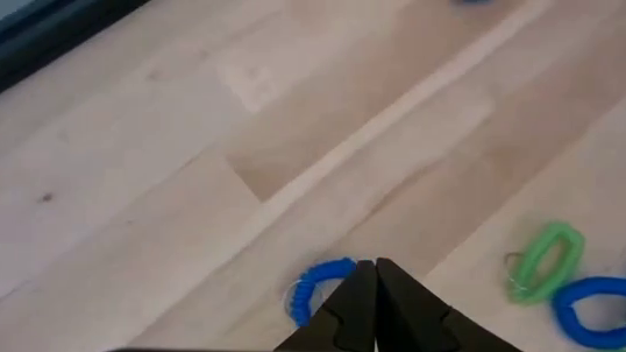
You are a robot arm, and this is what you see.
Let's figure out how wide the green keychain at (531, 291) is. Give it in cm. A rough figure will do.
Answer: 3 cm
